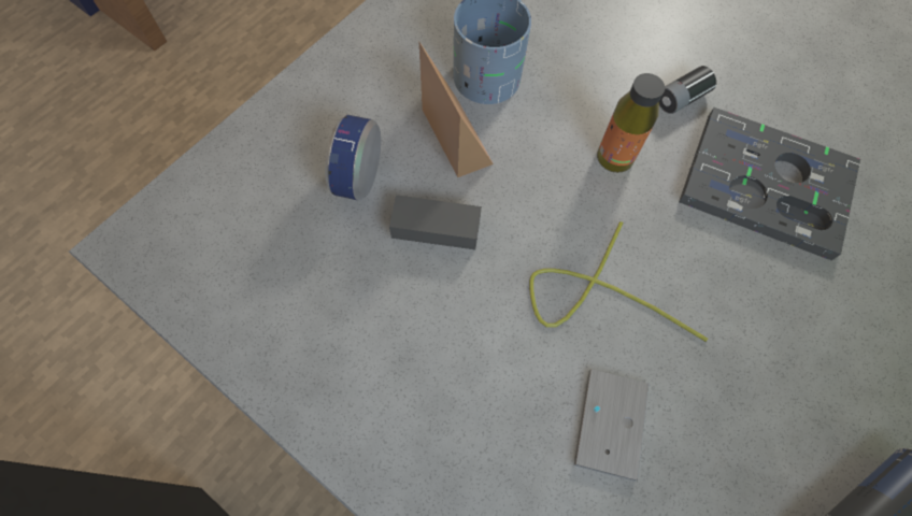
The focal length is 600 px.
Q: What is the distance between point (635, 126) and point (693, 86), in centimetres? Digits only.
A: 14.5
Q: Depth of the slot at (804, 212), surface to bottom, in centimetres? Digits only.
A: 1.6
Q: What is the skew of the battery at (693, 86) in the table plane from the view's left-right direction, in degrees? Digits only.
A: 33
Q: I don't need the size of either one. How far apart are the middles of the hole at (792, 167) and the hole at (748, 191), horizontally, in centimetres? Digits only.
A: 6.4
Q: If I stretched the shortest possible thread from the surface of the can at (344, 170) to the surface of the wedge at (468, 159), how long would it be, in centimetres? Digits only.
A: 6.3
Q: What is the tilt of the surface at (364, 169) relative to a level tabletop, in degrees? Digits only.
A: 89
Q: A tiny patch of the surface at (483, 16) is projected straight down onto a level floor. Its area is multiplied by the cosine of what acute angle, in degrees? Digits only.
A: 90
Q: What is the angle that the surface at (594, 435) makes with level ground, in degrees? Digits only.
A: 0
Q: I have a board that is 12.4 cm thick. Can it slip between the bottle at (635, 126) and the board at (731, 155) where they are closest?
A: no
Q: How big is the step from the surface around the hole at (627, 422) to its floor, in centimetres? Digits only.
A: 0.3
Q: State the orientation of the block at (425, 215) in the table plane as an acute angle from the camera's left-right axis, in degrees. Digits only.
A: 8
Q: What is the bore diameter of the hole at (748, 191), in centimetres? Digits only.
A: 4.1
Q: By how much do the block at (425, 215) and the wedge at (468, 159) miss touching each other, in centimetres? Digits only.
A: 4.7
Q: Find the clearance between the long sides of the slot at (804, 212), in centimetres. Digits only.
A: 2.9
